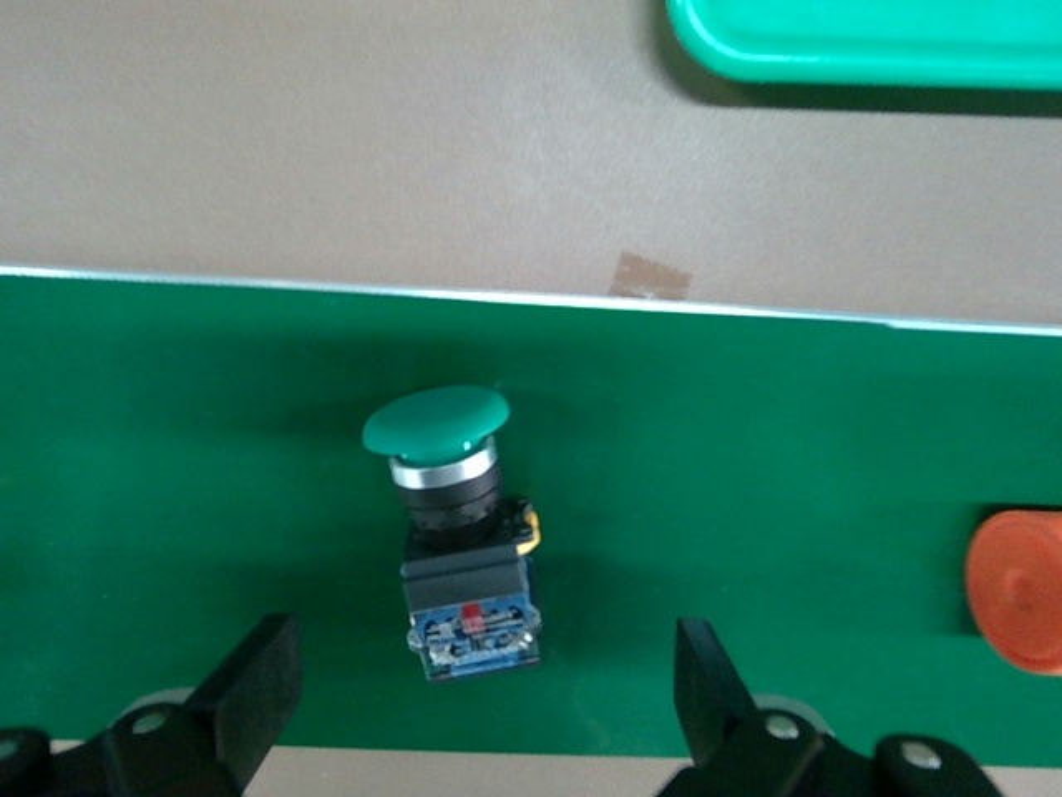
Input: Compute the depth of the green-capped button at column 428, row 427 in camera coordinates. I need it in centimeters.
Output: Its depth is about 17.3 cm.
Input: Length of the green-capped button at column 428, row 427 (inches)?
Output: close to 1.6 in
